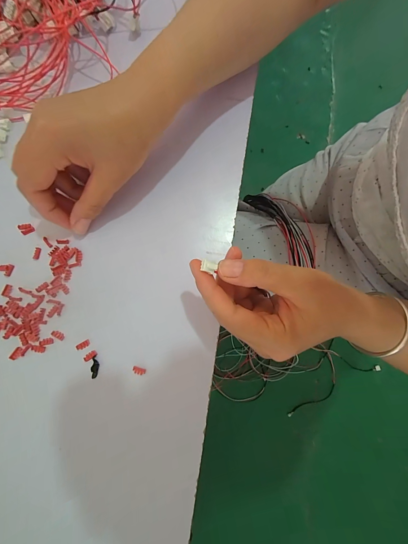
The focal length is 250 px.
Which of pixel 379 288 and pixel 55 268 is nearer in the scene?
pixel 55 268

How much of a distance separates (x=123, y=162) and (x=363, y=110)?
164.0 centimetres

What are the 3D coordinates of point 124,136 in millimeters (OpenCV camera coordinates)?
(-61, -104, 194)

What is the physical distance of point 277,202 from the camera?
477mm

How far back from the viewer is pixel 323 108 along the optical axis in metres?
1.258

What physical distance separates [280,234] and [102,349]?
1.015ft

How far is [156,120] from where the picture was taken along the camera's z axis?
200mm

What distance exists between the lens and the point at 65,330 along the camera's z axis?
0.215 metres

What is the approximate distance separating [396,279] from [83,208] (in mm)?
414

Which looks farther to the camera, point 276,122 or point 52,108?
point 276,122

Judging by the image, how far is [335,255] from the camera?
407 millimetres

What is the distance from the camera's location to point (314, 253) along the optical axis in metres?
0.398

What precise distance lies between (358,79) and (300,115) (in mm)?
373

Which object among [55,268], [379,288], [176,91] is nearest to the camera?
[176,91]

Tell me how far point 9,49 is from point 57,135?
197mm

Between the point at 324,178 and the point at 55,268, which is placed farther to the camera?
the point at 324,178

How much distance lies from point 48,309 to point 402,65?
5.876 feet

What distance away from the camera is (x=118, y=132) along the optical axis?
0.190 meters

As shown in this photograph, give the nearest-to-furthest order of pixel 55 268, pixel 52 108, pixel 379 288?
pixel 52 108 → pixel 55 268 → pixel 379 288

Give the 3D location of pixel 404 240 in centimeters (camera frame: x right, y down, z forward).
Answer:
(19.5, -3.1, 24.5)

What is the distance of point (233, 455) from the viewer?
116.7 cm

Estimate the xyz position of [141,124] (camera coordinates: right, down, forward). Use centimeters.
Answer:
(-4.9, -11.5, 19.6)

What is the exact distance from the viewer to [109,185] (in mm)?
207
